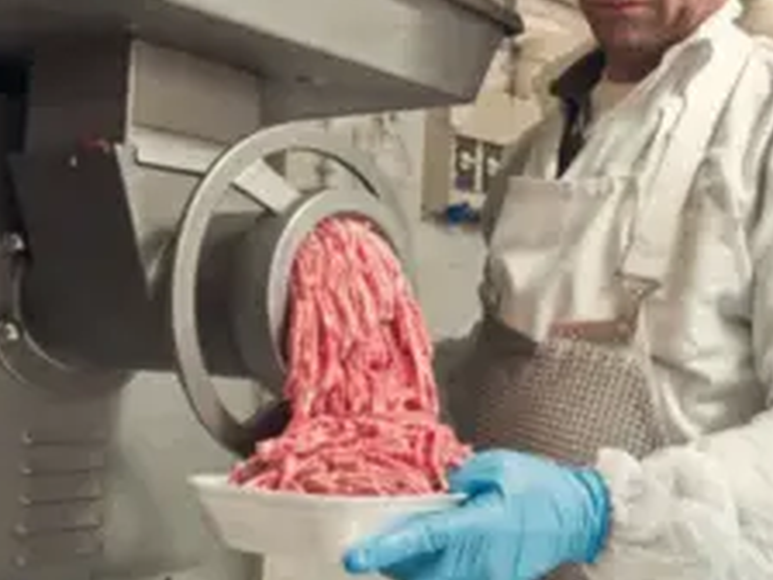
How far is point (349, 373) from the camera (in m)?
1.022
